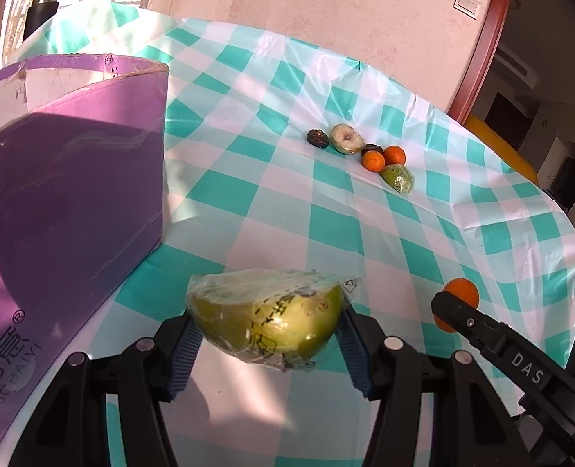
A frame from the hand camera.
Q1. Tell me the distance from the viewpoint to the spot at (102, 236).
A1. That's 9.6 cm.

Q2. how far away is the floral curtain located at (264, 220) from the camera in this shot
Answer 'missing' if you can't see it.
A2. missing

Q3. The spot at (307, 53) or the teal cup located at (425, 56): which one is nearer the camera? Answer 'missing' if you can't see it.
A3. missing

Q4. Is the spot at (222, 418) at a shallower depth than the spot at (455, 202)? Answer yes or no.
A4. yes

